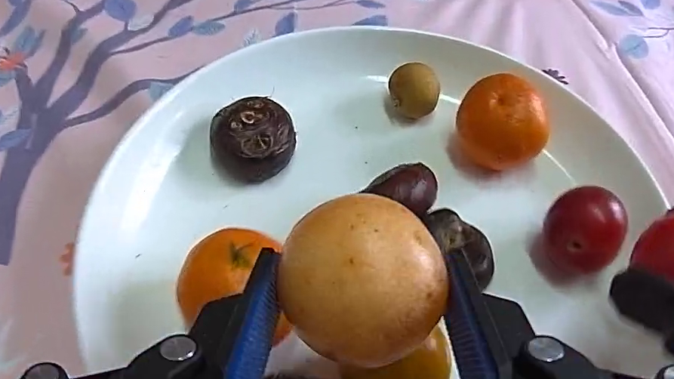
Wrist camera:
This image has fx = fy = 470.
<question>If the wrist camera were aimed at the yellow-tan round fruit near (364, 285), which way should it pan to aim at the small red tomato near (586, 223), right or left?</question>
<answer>right</answer>
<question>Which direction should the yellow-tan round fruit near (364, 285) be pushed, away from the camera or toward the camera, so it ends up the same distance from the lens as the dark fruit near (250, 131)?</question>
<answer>away from the camera</answer>
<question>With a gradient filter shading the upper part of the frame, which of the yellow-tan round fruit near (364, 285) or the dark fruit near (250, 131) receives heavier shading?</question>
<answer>the dark fruit</answer>
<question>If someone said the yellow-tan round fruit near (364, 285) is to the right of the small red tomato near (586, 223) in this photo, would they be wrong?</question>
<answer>yes</answer>
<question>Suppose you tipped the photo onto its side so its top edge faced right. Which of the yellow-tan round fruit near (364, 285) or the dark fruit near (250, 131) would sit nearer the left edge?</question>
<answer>the yellow-tan round fruit</answer>
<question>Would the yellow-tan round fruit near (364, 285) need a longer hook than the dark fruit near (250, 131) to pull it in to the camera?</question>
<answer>no</answer>
